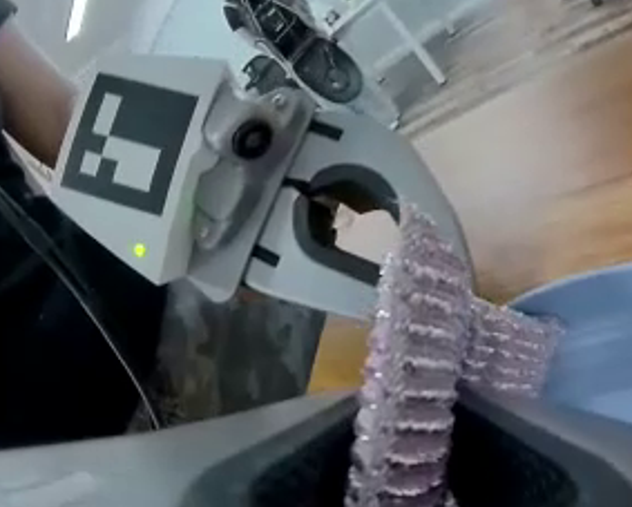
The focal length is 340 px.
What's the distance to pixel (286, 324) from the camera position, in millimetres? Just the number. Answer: 380
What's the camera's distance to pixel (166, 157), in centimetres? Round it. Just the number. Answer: 14
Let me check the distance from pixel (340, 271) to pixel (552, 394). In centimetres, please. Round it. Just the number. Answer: 11
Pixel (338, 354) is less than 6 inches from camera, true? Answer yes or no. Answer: no
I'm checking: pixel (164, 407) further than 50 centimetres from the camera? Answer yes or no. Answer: no
